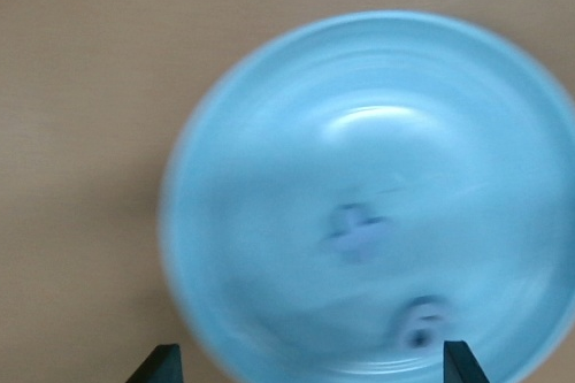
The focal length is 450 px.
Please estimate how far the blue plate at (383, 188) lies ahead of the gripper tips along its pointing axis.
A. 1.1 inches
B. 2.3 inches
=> B.
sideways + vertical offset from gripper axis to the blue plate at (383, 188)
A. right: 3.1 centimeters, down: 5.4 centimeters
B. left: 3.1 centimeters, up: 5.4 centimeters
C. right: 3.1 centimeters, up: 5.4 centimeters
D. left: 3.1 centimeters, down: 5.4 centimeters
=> C.
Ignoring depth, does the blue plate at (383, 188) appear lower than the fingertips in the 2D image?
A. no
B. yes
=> A.
